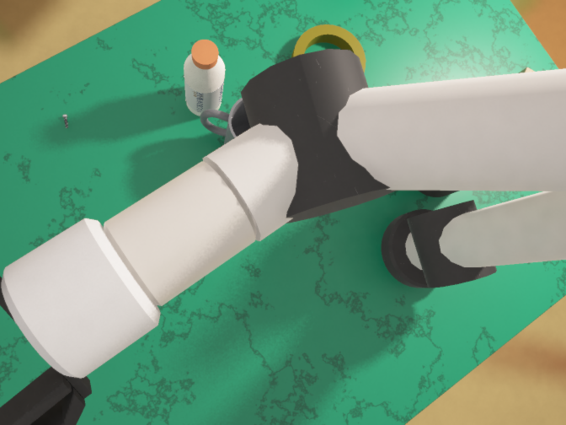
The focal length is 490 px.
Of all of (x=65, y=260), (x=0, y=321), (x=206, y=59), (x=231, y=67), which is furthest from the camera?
(x=231, y=67)

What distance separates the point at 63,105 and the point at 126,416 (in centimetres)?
41.6

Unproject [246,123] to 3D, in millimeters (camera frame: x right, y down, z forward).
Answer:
(-52, -125, 685)

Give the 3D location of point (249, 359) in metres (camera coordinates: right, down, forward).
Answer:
(-0.044, 0.194, 0.642)

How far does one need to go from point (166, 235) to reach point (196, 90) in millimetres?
371

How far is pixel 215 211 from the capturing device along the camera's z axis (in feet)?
0.892

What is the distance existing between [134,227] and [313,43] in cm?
53.9

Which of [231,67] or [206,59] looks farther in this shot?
[231,67]

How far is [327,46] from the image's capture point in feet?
2.391

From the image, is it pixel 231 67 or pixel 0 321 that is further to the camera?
pixel 231 67

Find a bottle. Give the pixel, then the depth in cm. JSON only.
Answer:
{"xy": [204, 78], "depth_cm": 57.0}

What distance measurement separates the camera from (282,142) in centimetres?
28.6

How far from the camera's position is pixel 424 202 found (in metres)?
0.718

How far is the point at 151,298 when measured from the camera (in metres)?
0.270

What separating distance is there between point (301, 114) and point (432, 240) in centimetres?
35.2

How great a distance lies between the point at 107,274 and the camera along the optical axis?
24.7 centimetres

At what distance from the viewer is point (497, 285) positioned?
28.27 inches

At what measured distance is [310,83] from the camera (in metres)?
0.285
